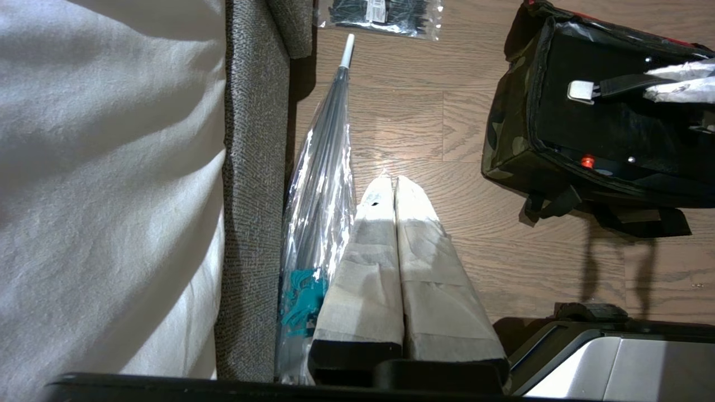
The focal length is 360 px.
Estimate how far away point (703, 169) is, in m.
0.471
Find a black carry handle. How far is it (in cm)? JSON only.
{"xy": [668, 226], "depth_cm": 50.9}
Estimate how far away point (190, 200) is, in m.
0.251
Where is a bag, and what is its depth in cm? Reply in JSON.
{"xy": [606, 154], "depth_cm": 48.3}
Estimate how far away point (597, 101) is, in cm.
48.9
